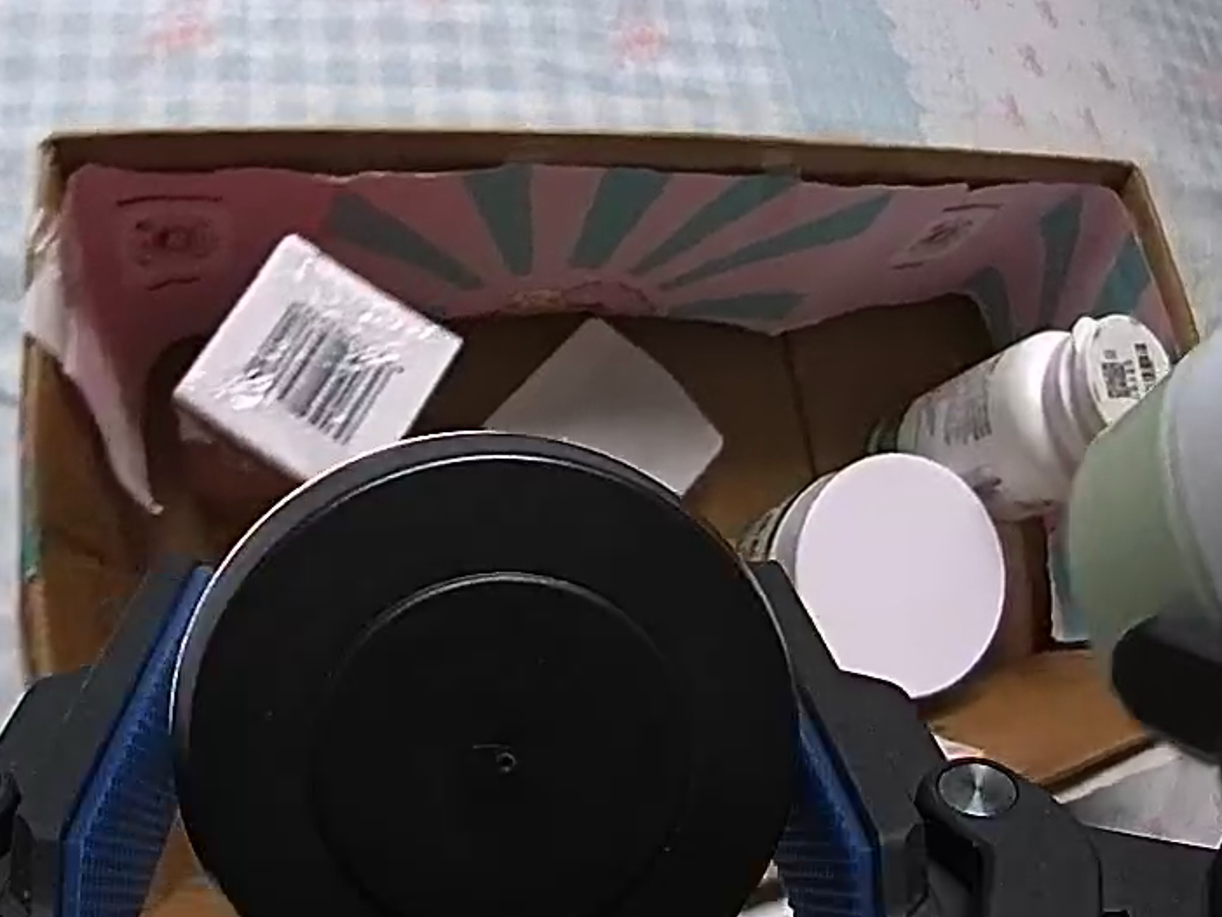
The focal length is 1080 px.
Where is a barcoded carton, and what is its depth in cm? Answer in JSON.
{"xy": [319, 354], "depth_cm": 20.6}
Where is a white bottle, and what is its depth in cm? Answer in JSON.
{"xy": [1031, 403], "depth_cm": 27.2}
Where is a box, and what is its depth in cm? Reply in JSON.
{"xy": [1147, 264], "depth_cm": 28.5}
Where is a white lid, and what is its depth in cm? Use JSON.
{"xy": [900, 577], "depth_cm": 27.0}
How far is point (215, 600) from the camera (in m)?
0.08
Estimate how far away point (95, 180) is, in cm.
22.6
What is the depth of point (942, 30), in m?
0.42
